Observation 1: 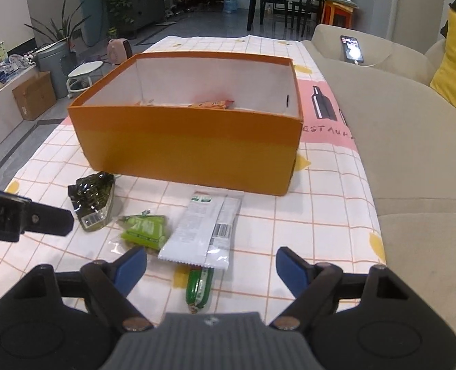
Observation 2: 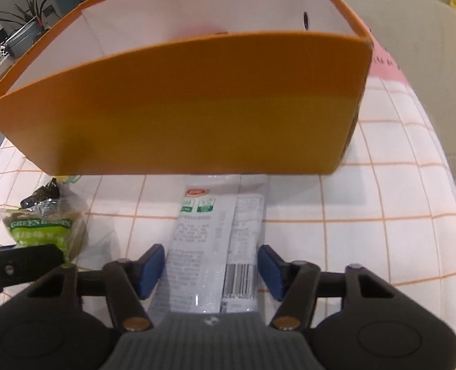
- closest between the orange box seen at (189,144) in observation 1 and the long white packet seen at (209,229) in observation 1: The long white packet
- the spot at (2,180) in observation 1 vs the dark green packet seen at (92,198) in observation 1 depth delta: 62.7 cm
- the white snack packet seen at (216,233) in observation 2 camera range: 14.9 cm
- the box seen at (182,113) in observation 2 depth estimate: 14.8 cm
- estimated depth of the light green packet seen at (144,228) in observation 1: 23.7 cm
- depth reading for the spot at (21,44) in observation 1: 131.7 cm
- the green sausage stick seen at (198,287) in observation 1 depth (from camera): 22.2 cm
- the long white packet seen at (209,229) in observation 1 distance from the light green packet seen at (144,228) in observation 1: 6.4 cm
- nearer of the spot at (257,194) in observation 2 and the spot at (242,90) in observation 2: The spot at (242,90) in observation 2
